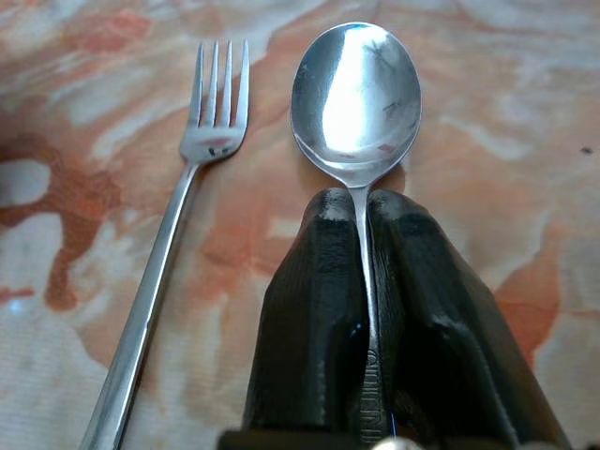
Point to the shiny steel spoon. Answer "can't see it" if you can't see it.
[357, 98]
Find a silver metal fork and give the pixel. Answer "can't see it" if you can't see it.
[163, 262]
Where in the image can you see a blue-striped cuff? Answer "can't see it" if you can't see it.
can't see it
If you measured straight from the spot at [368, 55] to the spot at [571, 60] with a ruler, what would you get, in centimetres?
9 cm
